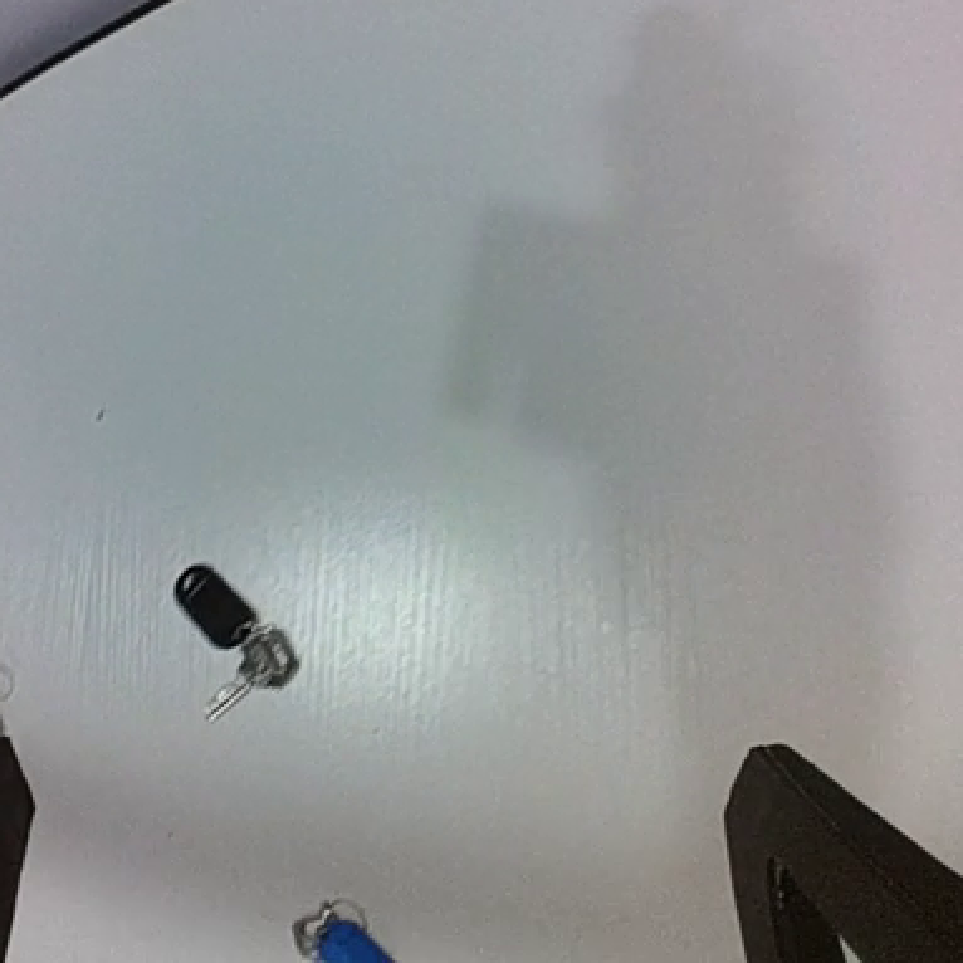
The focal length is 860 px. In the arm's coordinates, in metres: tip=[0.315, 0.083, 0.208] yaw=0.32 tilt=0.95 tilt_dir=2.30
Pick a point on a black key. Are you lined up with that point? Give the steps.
Black key: pixel (214, 607)
Going straight down, the gripper lands at: (681, 728)
Offset right in the picture ≈ -0.194 m
Offset up in the picture ≈ 0.055 m
Picture right, in the arm's axes = (cos(yaw), sin(yaw)) = (cos(0.32), sin(0.32)) = (0.949, 0.315)
Picture up, in the arm's axes = (-sin(yaw), cos(yaw)) = (-0.315, 0.949)
Move = offset right · picture right + offset up · picture up = -0.194 · (0.949, 0.315) + 0.055 · (-0.315, 0.949) = (-0.201, -0.009) m
Goal = tip + move = (0.315, 0.083) + (-0.201, -0.009) = (0.114, 0.074) m
Distance to move = √((-0.201)² + (-0.009)²) = 0.201 m
Lined up (within 0.02 m)? 0.201 ≥ 0.02, so no
